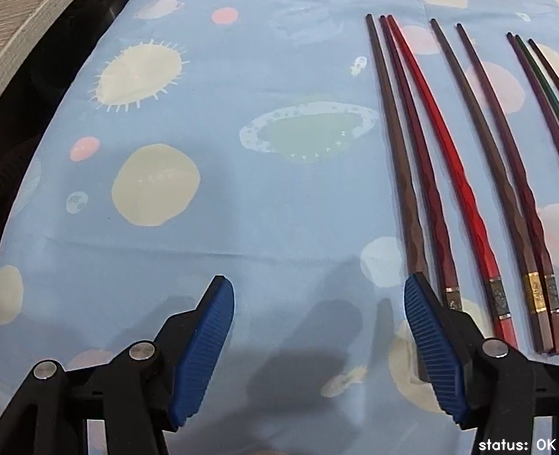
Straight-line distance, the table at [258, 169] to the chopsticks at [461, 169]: 10.3 cm.
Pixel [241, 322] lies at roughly 14.4 cm from the camera.
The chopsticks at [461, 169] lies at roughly 16.4 cm from the camera.
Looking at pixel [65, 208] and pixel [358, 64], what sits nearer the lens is pixel [65, 208].
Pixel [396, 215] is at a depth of 15.9 cm.
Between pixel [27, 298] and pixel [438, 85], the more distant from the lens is pixel [438, 85].
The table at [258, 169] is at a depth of 17.2 cm.
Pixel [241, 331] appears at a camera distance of 14.2 cm.
